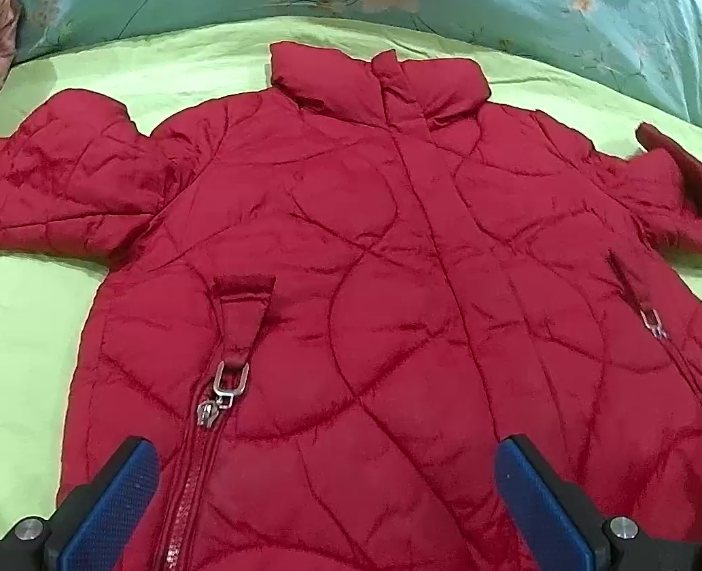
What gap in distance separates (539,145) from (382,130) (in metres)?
0.176

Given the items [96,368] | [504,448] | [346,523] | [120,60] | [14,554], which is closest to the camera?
[14,554]

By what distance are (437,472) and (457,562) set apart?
50mm

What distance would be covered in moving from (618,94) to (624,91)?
0.033 meters

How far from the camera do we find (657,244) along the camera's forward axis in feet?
1.109

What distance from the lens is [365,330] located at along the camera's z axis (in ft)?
0.799

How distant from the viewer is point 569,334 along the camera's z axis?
25.3 cm

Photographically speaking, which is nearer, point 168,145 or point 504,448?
point 504,448

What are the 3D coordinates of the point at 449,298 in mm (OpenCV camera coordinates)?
(65, 8, 272)

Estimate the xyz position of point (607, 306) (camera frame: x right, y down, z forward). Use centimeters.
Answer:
(19.2, 1.2, 27.1)

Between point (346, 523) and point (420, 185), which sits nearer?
point (346, 523)

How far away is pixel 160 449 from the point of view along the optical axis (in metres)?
0.183

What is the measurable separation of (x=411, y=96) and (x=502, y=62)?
0.824 feet

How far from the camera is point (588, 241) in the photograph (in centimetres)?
31.2

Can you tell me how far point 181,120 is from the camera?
14.35 inches

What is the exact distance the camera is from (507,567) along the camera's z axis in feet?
0.561

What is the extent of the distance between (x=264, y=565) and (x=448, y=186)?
0.322 m

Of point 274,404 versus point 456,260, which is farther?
point 456,260

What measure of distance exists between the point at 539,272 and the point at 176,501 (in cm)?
28.1

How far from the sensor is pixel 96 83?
434 millimetres

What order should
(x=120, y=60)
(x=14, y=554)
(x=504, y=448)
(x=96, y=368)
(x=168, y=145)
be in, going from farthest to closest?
(x=120, y=60) > (x=168, y=145) > (x=96, y=368) > (x=504, y=448) > (x=14, y=554)

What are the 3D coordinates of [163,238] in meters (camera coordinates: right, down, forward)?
(-0.132, -0.035, 0.276)

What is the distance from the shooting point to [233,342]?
0.225 metres
